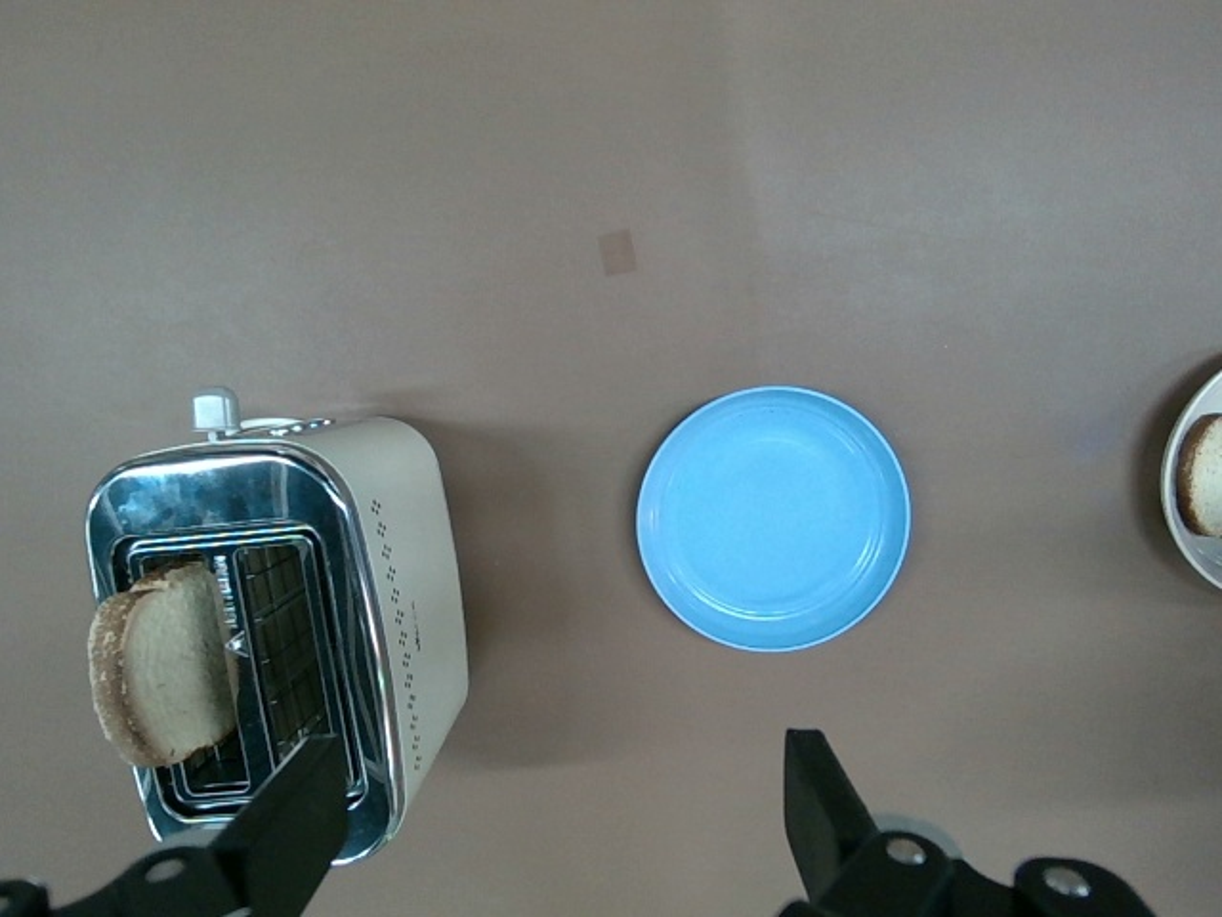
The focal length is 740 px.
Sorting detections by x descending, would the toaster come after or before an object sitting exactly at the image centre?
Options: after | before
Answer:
after
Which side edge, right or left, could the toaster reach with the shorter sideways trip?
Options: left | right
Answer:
left
